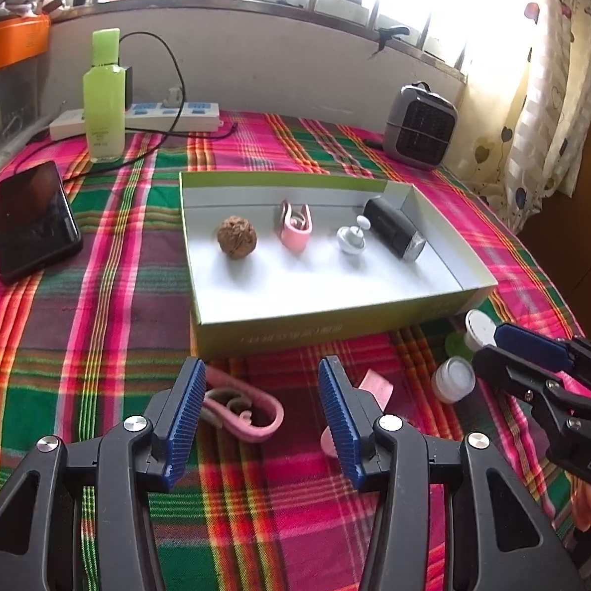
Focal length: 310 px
Which is larger in real life: the small heater or the black lighter-like case near (395,228)?
small heater
The small white jar is where the shallow green box near (311,334) has to end up. Which way does it move, left or right?
right
In the image, should the green bottle move up or down to reach the shallow green box near (311,334)?
down
relative to the power strip, is the small white jar left or right in the picture?
right
